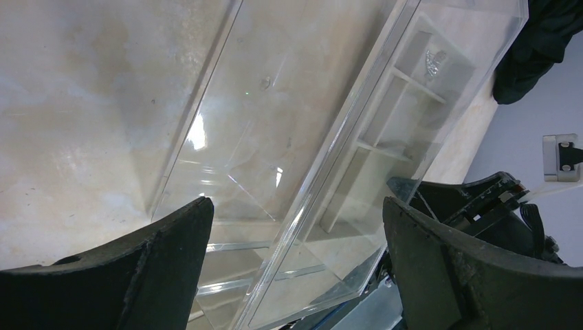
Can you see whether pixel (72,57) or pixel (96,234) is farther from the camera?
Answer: pixel (96,234)
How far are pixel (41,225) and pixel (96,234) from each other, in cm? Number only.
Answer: 2.9
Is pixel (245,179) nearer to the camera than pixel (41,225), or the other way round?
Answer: pixel (41,225)
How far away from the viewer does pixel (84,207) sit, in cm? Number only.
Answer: 16.8
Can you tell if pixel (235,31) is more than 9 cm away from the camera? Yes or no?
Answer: yes
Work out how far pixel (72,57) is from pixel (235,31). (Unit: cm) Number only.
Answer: 8.5
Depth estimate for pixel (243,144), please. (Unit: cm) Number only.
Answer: 22.4
